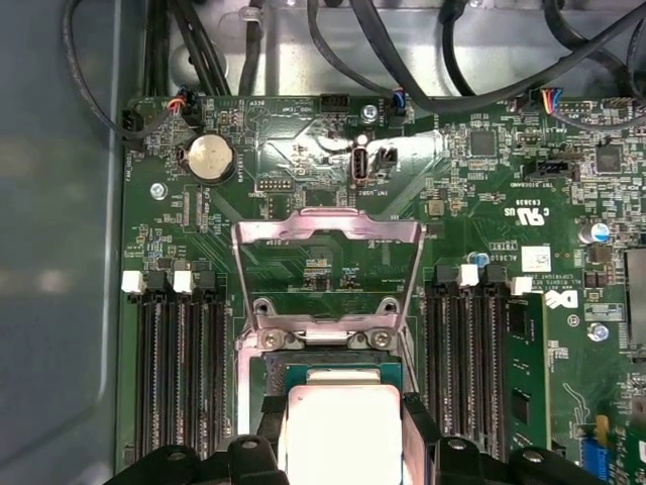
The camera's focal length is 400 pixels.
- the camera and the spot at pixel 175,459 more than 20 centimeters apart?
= nope
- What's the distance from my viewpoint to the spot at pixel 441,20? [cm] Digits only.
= 20
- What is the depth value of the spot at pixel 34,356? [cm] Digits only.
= 13
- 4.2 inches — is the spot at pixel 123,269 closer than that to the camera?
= nope
